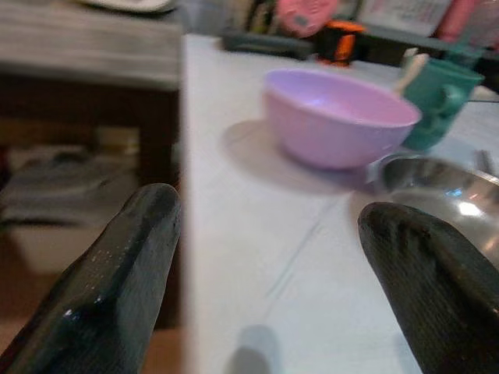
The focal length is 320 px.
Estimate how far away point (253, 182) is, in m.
0.26
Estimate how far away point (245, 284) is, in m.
0.18
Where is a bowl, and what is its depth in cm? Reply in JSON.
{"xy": [335, 121], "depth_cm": 23.4}
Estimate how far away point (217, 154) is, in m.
0.29
